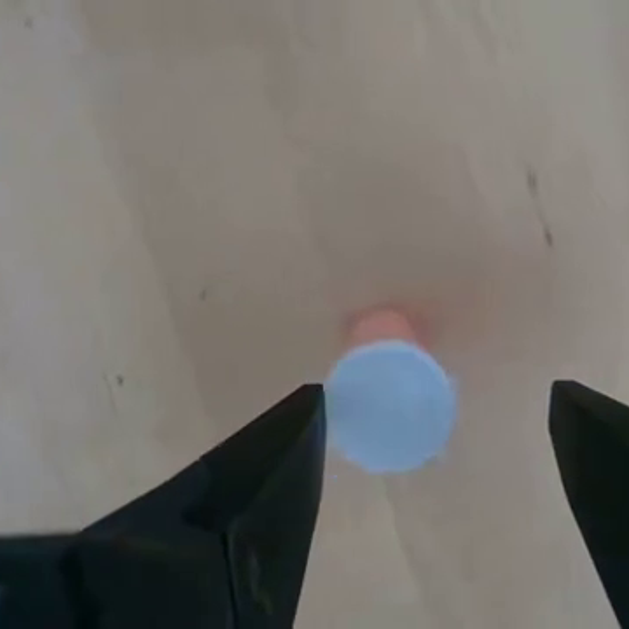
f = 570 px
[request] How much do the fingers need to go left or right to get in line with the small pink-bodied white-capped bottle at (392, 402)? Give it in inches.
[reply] 0.4 inches left
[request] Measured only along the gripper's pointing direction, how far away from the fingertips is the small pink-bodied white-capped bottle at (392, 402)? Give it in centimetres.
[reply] 1.1 centimetres
